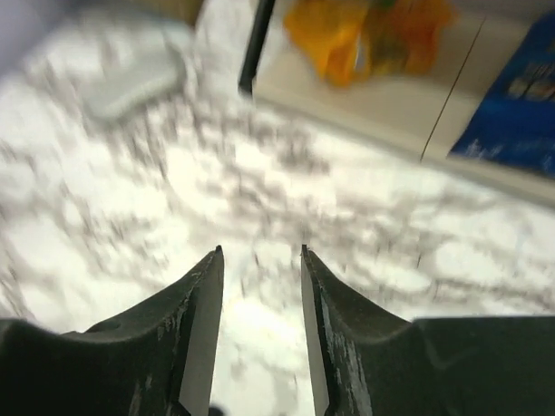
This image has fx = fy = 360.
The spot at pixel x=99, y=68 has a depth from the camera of 56.4 centimeters.
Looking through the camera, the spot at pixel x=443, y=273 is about 35.2 centimeters away.
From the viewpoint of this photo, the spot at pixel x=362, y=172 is 41.8 centimeters away.
